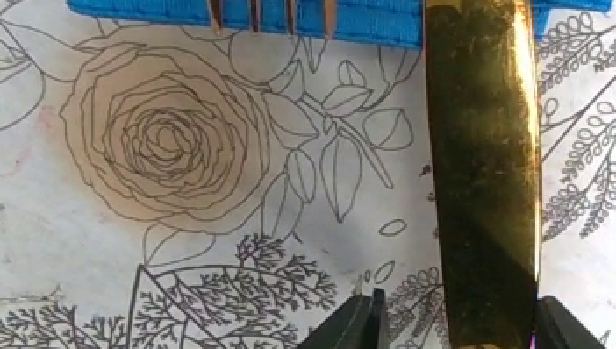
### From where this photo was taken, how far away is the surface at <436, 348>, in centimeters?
16.1cm.

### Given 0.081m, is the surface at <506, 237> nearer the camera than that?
Nope.

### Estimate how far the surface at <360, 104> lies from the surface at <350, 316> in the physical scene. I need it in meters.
0.041m.

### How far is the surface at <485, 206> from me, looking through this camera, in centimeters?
12.3cm.

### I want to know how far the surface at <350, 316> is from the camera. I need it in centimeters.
12.8cm.

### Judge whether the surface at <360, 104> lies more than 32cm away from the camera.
Nope.

